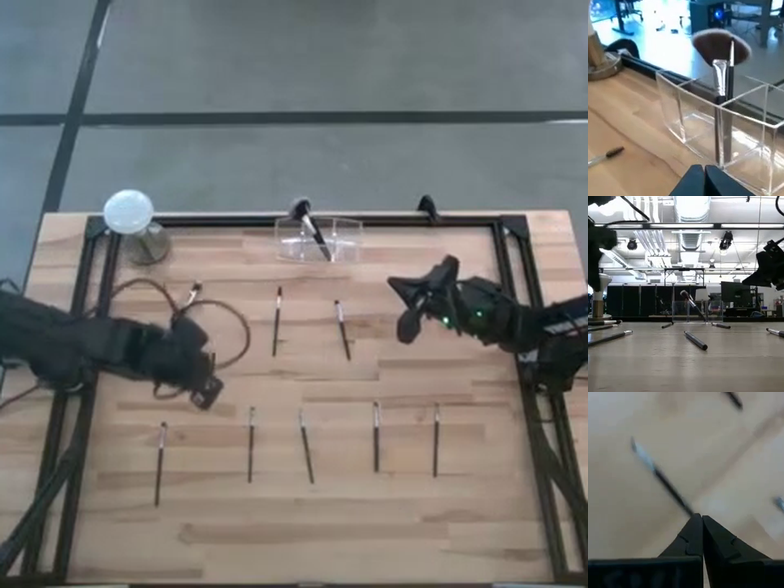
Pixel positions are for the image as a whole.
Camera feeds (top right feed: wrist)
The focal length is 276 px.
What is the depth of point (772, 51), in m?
3.01
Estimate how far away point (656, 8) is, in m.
4.59
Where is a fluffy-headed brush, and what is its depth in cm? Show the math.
Location: (710, 45)
Opposite edges: (695, 47), (748, 45)
Size in the image = √((748 - 695)² + (47 - 45)²) = 53 px
True size ≈ 6.3 cm
Depth = focal length · true size / size in the image = 276 · 6.3 / 53 = 32.8 cm
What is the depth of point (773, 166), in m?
0.27
